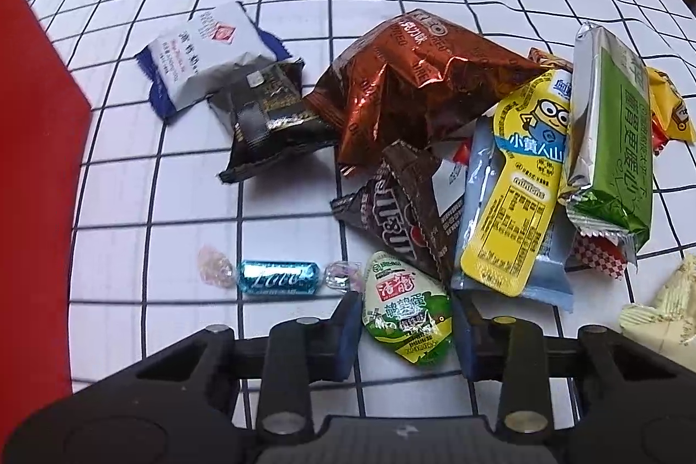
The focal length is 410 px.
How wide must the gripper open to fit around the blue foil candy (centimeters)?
roughly 1.4 centimeters

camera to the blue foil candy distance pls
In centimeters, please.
The camera is 15.8 centimeters from the blue foil candy.

